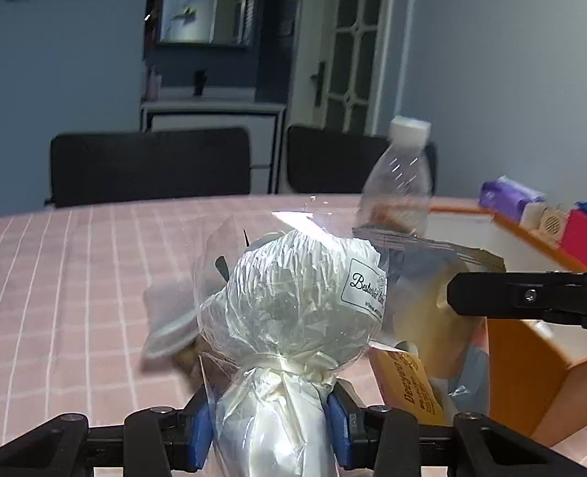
### Depth of the surface at (97, 60) minus depth of the surface at (42, 239), in inches?
About 43.2 in

### distance camera the surface at (544, 72)
[inches]
About 34.3 in

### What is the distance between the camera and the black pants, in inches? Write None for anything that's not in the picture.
None

### Tell me how far it is between the surface at (479, 61) and the orange box at (543, 368). [inches]
Write None for anything that's not in the picture.
About 43.4 in

